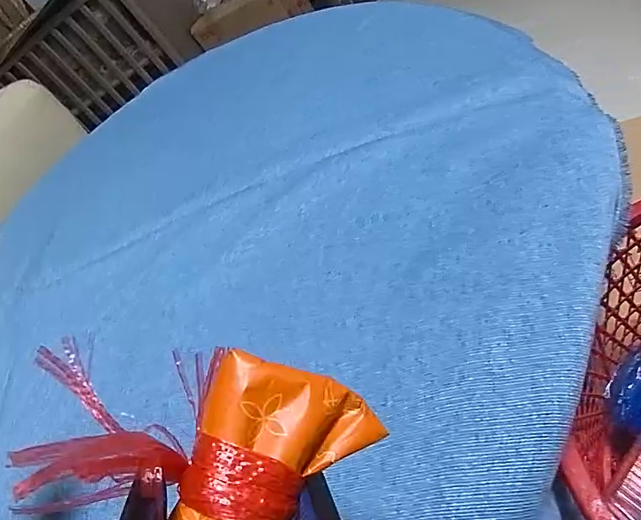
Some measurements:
Quick one: the spot at pixel 177,381 nearer the lens than the spot at pixel 427,491?
1) Yes
2) No
Answer:
2
Quick one: the spot at pixel 303,311 nearer the lens than the spot at pixel 320,513?
1) No
2) Yes
Answer:
1
Quick one: the spot at pixel 102,175 nearer the lens than the spot at pixel 284,401?
1) Yes
2) No
Answer:
2
What's the camera's distance to the spot at pixel 486,494?
1) 16.7 cm
2) 9.8 cm
Answer:
1
